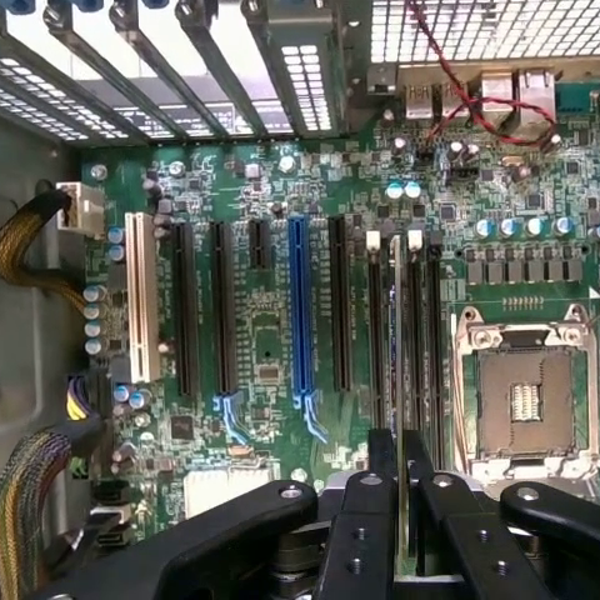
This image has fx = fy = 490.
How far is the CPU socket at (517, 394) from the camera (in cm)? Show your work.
Real span ~ 7.6 cm
Edges: (454, 396), (597, 392)
Apparent span = sqrt((597 - 454)**2 + (396 - 392)**2) = 143 px
Distance from the camera = focal length * real span / apparent span = 490 * 7.6 / 143 = 26.0 cm
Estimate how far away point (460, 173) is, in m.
0.25
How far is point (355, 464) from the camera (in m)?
0.26
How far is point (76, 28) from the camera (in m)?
0.15
